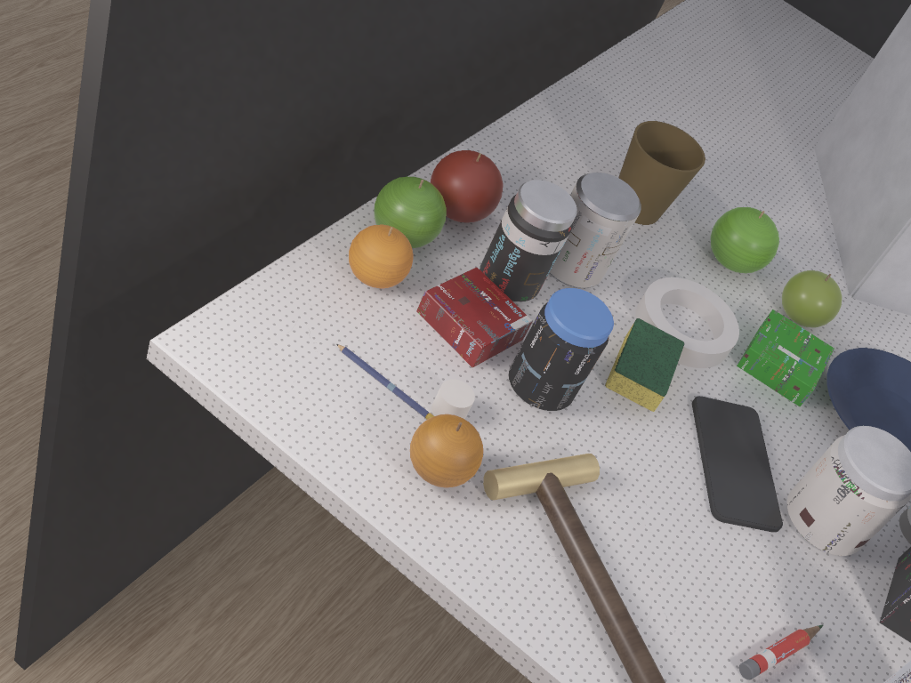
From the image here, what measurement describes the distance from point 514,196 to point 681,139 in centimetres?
30.1

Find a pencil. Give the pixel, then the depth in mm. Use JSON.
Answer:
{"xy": [385, 382], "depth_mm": 1126}

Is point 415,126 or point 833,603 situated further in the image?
point 415,126

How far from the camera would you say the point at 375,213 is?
124.2 centimetres

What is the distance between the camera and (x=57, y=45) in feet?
8.211

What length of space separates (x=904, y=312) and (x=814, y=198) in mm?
206

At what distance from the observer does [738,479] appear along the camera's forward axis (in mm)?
1184

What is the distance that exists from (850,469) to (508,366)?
0.338 m

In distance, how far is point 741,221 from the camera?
1.380m

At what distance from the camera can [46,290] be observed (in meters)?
2.061

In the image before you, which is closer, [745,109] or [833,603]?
[833,603]

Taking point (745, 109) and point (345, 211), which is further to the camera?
point (745, 109)

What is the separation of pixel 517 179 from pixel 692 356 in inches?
12.08

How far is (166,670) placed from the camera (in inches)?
66.00

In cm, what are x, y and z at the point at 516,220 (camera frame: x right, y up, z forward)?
(6.1, 12.1, 119.8)

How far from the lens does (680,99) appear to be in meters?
1.654

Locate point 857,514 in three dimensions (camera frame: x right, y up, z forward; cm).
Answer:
(37.4, -16.1, 111.6)

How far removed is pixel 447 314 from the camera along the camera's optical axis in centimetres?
117.9

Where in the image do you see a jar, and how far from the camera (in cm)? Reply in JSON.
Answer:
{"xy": [851, 491], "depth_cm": 110.5}
